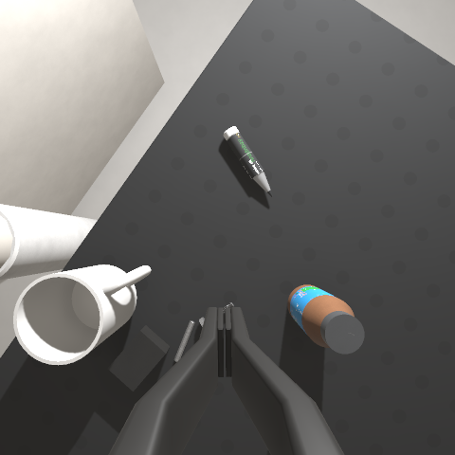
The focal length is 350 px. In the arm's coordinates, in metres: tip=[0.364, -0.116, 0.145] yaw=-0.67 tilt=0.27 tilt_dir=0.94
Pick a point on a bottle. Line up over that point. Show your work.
Bottle: pixel (325, 318)
Going straight down, the gripper lands at: (225, 276)
Gap right in the picture ≈ 0.079 m
Gap up in the picture ≈ -0.023 m
Picture right, in the arm's axes = (cos(yaw), sin(yaw)) = (cos(-0.67), sin(-0.67)) = (0.784, -0.621)
Picture up, in the arm's axes = (-sin(yaw), cos(yaw)) = (0.621, 0.784)
Move = gap right × picture right + gap up × picture up = 0.079 × (0.784, -0.621) + (-0.023) × (0.621, 0.784) = (0.048, -0.067) m
New position = tip + move = (0.364, -0.116) + (0.048, -0.067) = (0.412, -0.183) m
Distance to move = √(0.048² + (-0.067)²) = 0.082 m
Lined up before the move (within 0.02 m)? 0.082 ≥ 0.02, so no
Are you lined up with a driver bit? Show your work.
Driver bit: pixel (184, 340)
Going straight down, the gripper lands at: (225, 276)
Gap right in the picture ≈ -0.046 m
Gap up in the picture ≈ -0.071 m
Picture right, in the arm's axes = (cos(yaw), sin(yaw)) = (cos(-0.67), sin(-0.67)) = (0.784, -0.621)
Picture up, in the arm's axes = (-sin(yaw), cos(yaw)) = (0.621, 0.784)
Move = gap right × picture right + gap up × picture up = -0.046 × (0.784, -0.621) + (-0.071) × (0.621, 0.784) = (-0.080, -0.027) m
New position = tip + move = (0.364, -0.116) + (-0.080, -0.027) = (0.284, -0.143) m
Distance to move = √((-0.080)² + (-0.027)²) = 0.084 m
Lined up (within 0.02 m)? 0.084 ≥ 0.02, so no
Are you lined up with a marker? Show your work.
Marker: pixel (246, 157)
Going straight down, the gripper lands at: (225, 276)
Gap right in the picture ≈ 0.024 m
Gap up in the picture ≈ 0.130 m
Picture right, in the arm's axes = (cos(yaw), sin(yaw)) = (cos(-0.67), sin(-0.67)) = (0.784, -0.621)
Picture up, in the arm's axes = (-sin(yaw), cos(yaw)) = (0.621, 0.784)
Move = gap right × picture right + gap up × picture up = 0.024 × (0.784, -0.621) + 0.130 × (0.621, 0.784) = (0.100, 0.087) m
New position = tip + move = (0.364, -0.116) + (0.100, 0.087) = (0.464, -0.029) m
Distance to move = √(0.100² + 0.087²) = 0.133 m
Lined up (within 0.02 m)? 0.133 ≥ 0.02, so no
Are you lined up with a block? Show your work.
Block: pixel (138, 357)
Going straight down, the gripper lands at: (225, 276)
Gap right in the picture ≈ -0.091 m
Gap up in the picture ≈ -0.083 m
Picture right, in the arm's axes = (cos(yaw), sin(yaw)) = (cos(-0.67), sin(-0.67)) = (0.784, -0.621)
Picture up, in the arm's axes = (-sin(yaw), cos(yaw)) = (0.621, 0.784)
Move = gap right × picture right + gap up × picture up = -0.091 × (0.784, -0.621) + (-0.083) × (0.621, 0.784) = (-0.123, -0.009) m
New position = tip + move = (0.364, -0.116) + (-0.123, -0.009) = (0.241, -0.125) m
Distance to move = √((-0.123)² + (-0.009)²) = 0.123 m
Lined up (within 0.02 m)? 0.123 ≥ 0.02, so no
